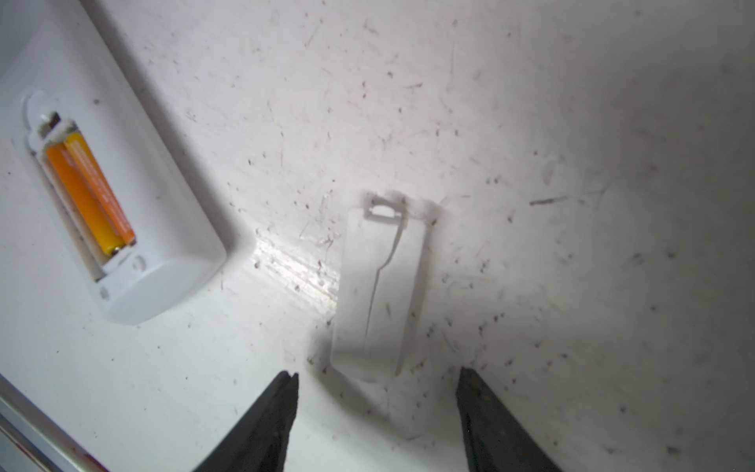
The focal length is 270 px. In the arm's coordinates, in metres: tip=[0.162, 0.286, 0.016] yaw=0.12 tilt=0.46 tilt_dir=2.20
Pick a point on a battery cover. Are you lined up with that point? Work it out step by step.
Battery cover: pixel (380, 286)
Spot straight below the gripper: (377, 372)
Offset right in the image ~ 0.001 m
Offset up in the image ~ 0.031 m
Image right, in the arm's axes = (cos(yaw), sin(yaw)) = (cos(0.12), sin(0.12)) = (0.993, 0.120)
Image up, in the arm's axes = (-sin(yaw), cos(yaw)) = (-0.120, 0.993)
Move = offset right * image right + offset up * image up = 0.001 * (0.993, 0.120) + 0.031 * (-0.120, 0.993) = (-0.003, 0.031) m
New position = tip + move = (0.162, 0.286) + (-0.003, 0.031) = (0.159, 0.317) m
Distance to move = sqrt((-0.003)**2 + 0.031**2) = 0.031 m
Lined up (within 0.02 m)? 0.031 >= 0.02, so no
